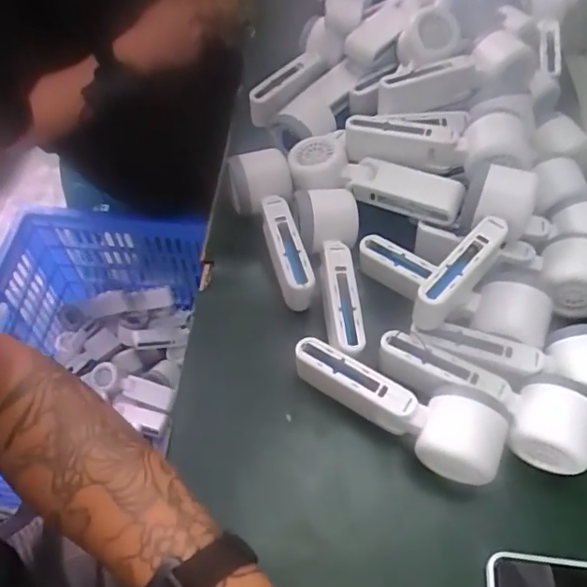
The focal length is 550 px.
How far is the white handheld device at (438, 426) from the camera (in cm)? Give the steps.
Endpoints: (296, 368), (504, 449)
Real size: about 16.9 cm
Apparent size = sqrt((504 - 296)^2 + (449 - 368)^2) = 223 px
Depth = focal length * real size / apparent size = 550 * 16.9 / 223 = 41.7 cm
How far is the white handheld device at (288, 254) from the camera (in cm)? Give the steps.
Endpoints: (255, 151), (293, 311)
Real size: about 15.2 cm
Apparent size = sqrt((293 - 255)^2 + (311 - 151)^2) = 164 px
Depth = focal length * real size / apparent size = 550 * 15.2 / 164 = 51.0 cm
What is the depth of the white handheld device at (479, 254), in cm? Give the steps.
Endpoints: (514, 168), (435, 329)
Real size: about 14.6 cm
Apparent size = sqrt((514 - 435)^2 + (329 - 168)^2) = 179 px
Depth = focal length * real size / apparent size = 550 * 14.6 / 179 = 44.9 cm
